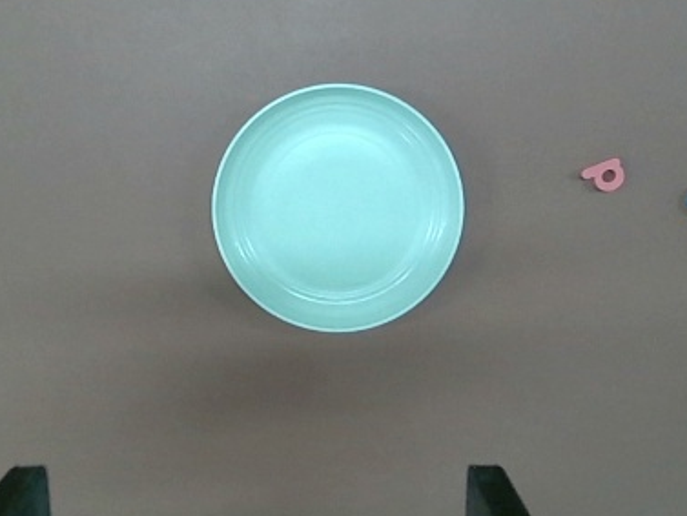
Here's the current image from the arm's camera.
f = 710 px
**vertical offset, wrist-cam image, gripper line to the green plate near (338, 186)
Use cm. A rough figure will do. Spell it out.**
up by five centimetres

**The green plate is to the right of the end effector, true? Return a boolean.**
true

**What forward distance along the gripper's axis separates the fingertips from the green plate, in cm? A rough figure will do. Spell it out.**
forty-one centimetres

